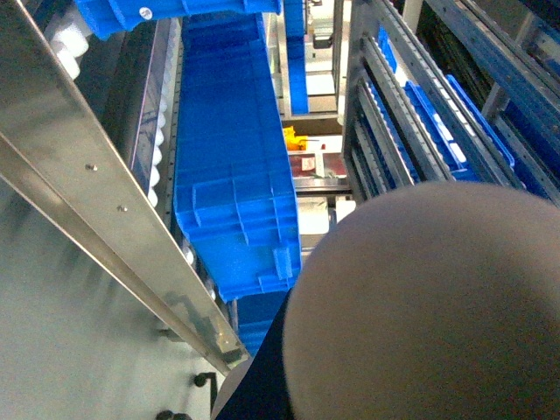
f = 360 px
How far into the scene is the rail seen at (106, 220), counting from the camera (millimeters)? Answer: roughly 338 millimeters
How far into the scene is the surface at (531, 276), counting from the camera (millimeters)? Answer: roughly 62 millimeters
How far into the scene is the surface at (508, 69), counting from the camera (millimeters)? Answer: roughly 544 millimeters
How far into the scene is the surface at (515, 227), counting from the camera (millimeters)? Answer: roughly 67 millimeters
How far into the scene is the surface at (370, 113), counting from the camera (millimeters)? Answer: roughly 1255 millimeters
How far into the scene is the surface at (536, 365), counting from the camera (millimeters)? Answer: roughly 57 millimeters
